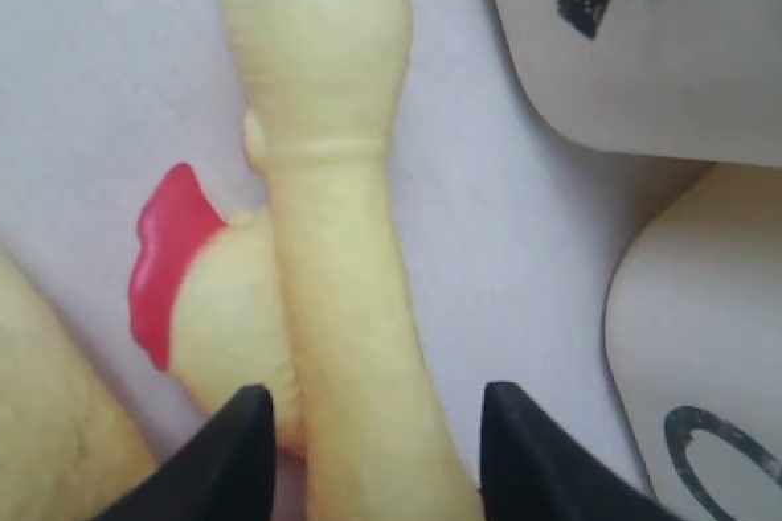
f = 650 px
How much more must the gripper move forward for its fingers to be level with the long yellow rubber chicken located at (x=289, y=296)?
2.3 cm.
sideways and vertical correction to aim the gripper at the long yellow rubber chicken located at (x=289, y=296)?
Left 1.8 cm, then up 1.7 cm.
